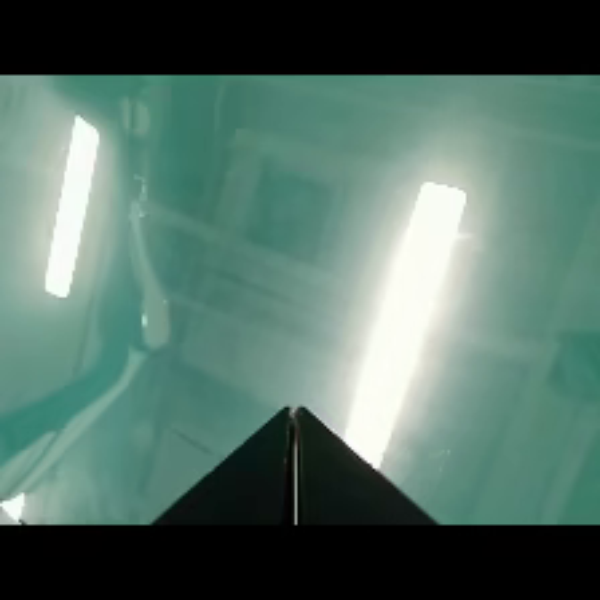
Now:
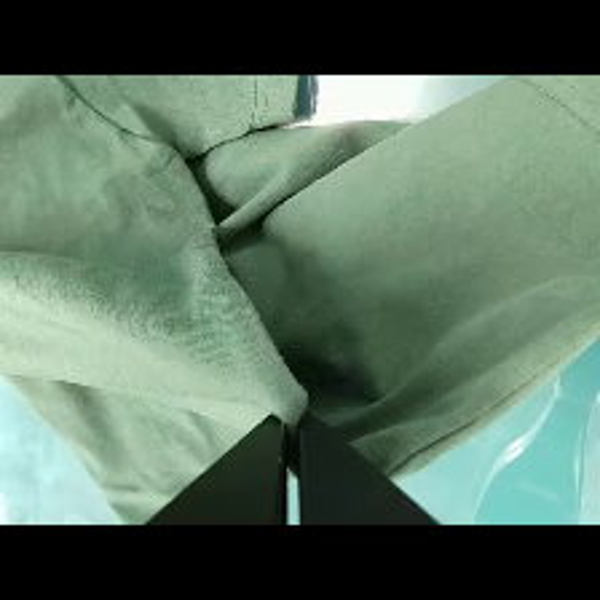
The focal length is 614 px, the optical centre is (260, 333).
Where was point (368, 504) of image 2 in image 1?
on the gripper
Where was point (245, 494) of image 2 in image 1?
on the gripper
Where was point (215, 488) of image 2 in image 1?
on the gripper
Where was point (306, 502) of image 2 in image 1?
on the gripper
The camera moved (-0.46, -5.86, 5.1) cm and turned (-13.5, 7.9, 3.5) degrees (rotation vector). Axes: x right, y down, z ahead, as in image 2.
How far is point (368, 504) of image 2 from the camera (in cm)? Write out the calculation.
Match in image 1: it moves with the camera, so can't triangulate
Depth ≈ 10.9 cm
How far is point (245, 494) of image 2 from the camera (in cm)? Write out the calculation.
Match in image 1: it moves with the camera, so can't triangulate
Depth ≈ 11.4 cm
